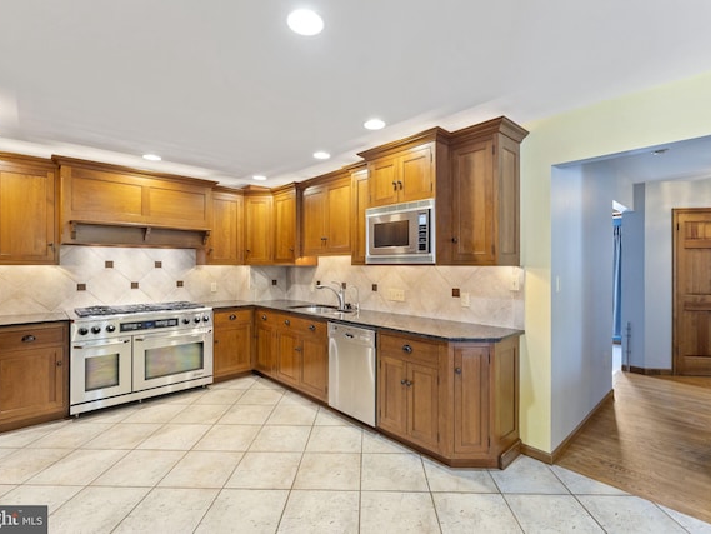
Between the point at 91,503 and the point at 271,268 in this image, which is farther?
the point at 271,268

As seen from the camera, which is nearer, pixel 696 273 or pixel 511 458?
pixel 511 458

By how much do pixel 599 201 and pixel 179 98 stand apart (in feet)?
12.1

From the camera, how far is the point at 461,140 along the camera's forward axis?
9.25ft

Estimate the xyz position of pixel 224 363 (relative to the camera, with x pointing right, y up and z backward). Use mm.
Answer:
(-1551, -1140, -4470)

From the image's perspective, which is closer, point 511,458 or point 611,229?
point 511,458

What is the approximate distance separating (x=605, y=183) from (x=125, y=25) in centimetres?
406

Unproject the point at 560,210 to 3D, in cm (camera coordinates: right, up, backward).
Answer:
(155, 42, -281)

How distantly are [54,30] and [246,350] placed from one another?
362 centimetres

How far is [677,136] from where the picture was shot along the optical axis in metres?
2.12

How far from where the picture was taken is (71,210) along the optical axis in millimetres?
3663

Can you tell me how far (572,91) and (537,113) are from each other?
323 mm

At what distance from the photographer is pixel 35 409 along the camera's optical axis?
3.27 metres

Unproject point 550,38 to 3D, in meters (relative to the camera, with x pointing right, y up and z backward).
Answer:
(0.91, 1.06, -1.73)

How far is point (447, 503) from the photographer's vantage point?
221cm

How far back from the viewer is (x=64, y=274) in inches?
154

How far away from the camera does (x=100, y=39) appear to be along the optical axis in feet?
5.90

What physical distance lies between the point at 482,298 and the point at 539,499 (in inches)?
55.4

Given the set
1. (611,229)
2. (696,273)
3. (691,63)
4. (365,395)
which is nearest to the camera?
(691,63)

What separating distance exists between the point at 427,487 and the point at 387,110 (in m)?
2.48

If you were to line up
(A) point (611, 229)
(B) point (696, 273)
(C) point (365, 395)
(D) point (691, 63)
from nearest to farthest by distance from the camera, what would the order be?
(D) point (691, 63) < (C) point (365, 395) < (A) point (611, 229) < (B) point (696, 273)

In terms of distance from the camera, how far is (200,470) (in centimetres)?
258

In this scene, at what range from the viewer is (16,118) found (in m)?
2.72
